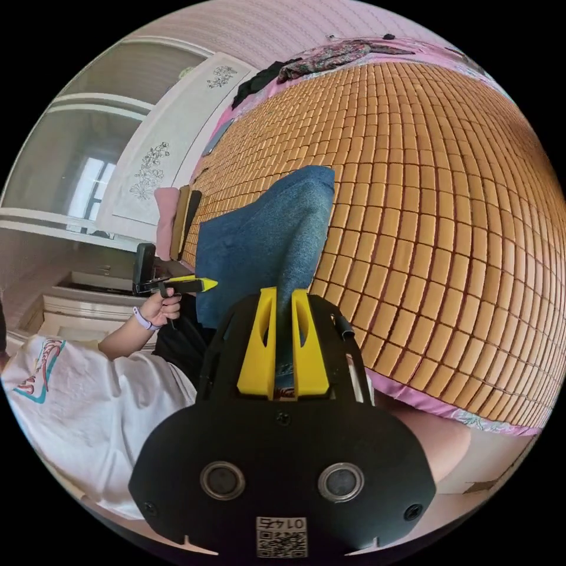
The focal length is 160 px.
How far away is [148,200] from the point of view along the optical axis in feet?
2.748

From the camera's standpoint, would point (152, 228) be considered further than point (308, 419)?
Yes

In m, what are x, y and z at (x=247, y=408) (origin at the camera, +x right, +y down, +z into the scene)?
(-0.012, 0.041, 0.046)

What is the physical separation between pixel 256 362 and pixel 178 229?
86.8 centimetres

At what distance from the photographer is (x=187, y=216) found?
682 millimetres

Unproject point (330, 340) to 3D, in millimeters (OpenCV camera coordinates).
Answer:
(23, 26, 76)

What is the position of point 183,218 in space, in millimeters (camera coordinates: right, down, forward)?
(-490, -339, 676)

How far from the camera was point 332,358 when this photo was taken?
0.226 ft

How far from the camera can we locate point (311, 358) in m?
0.069

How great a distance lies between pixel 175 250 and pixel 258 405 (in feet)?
2.970

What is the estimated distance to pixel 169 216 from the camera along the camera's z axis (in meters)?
0.654

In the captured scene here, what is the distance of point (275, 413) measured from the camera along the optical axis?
0.045 metres

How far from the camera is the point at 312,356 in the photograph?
2.77 inches

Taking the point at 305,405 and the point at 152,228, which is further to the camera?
the point at 152,228

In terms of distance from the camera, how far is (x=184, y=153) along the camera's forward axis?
83.4 centimetres

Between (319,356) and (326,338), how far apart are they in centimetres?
1.1

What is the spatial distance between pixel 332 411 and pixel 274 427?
2.0 cm

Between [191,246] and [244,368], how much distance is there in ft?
2.485

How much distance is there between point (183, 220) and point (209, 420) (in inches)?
34.43

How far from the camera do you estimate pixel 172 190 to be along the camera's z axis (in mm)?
605
